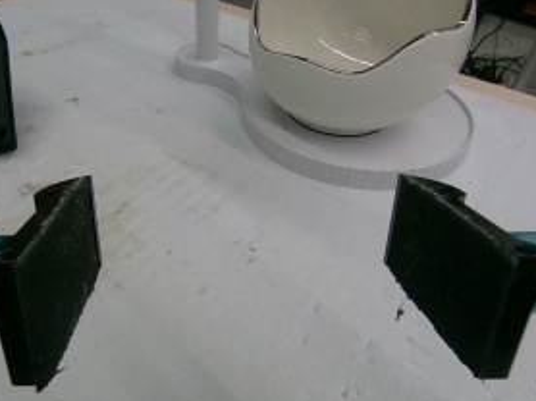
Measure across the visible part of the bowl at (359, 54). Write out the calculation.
Real size ≈ 11.9 cm
Edges: (253, 64), (459, 64)
Apparent size = 459 − 253 = 206 px
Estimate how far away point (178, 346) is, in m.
0.181
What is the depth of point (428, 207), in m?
0.097
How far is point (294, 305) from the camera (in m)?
0.201
